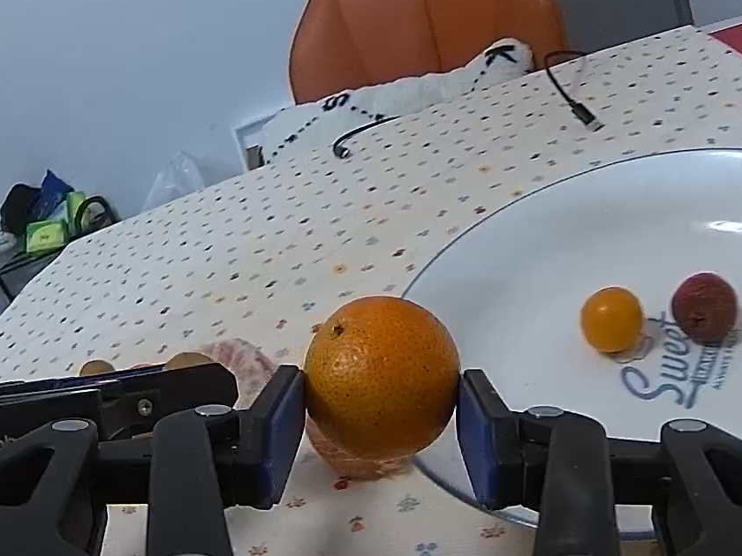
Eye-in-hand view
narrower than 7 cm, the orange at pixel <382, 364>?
yes
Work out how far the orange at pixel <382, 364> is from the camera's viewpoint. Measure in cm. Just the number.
12.7
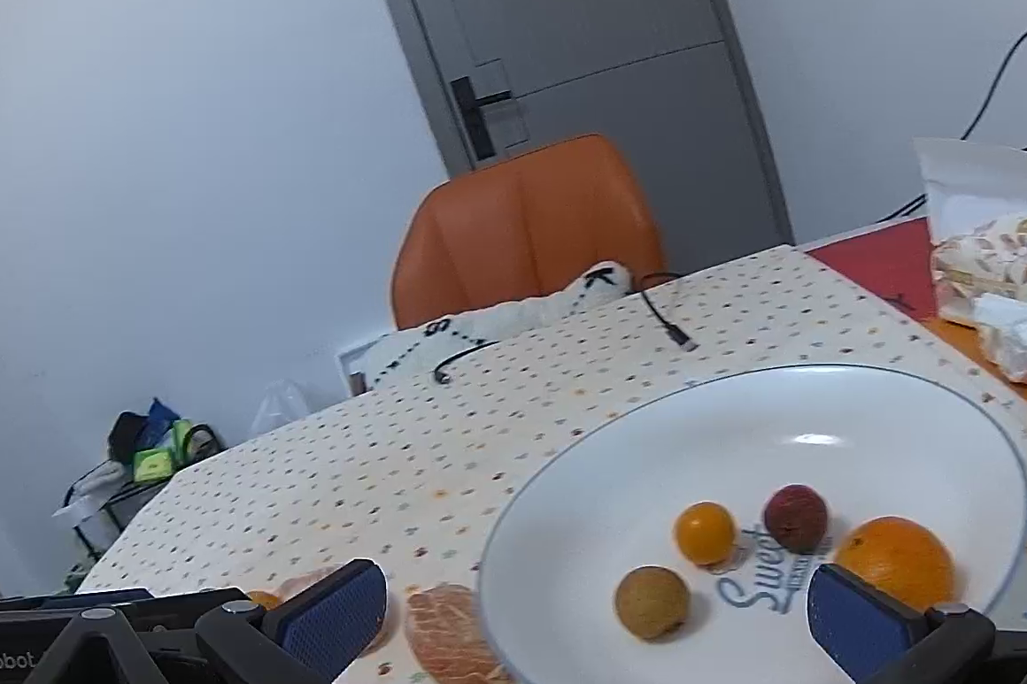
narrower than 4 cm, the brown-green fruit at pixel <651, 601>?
yes
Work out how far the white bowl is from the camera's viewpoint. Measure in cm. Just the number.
26.9
